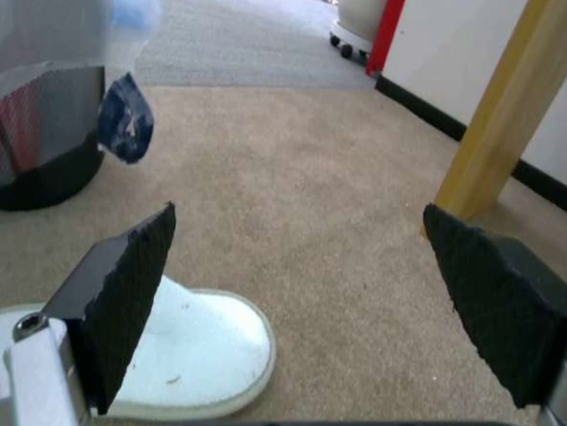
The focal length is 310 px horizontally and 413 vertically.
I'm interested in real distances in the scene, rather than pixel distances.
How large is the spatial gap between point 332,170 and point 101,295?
638 mm

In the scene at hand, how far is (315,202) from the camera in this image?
57.6cm

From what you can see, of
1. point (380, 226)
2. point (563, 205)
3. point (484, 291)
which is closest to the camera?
point (484, 291)

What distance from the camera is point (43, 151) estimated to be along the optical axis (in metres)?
0.37

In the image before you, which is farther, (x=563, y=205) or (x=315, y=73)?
(x=315, y=73)

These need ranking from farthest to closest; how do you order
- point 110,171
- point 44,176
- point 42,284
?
point 110,171, point 44,176, point 42,284

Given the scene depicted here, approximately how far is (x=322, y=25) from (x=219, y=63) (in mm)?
1500

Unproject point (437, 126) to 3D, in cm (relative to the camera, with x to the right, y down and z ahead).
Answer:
(58.3, -24.5, 118.8)

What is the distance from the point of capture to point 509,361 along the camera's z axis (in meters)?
0.08

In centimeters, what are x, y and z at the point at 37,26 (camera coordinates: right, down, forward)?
(-20.8, -11.8, 25.7)

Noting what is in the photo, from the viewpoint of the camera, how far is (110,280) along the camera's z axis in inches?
3.03

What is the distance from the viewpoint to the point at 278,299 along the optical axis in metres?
0.39

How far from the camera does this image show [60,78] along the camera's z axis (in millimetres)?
357

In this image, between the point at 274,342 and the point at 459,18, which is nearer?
the point at 274,342

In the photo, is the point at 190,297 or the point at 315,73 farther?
the point at 315,73

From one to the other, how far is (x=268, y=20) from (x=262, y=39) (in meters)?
0.45

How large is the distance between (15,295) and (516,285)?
0.40m

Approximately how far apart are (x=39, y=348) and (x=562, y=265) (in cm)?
92.3

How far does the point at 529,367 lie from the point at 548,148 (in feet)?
3.91

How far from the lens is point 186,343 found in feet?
0.96

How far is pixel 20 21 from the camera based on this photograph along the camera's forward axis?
24.8 centimetres

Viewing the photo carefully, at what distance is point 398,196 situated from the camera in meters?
0.69

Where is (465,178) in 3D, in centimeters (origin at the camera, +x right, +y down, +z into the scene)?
(32.5, -4.7, 56.2)
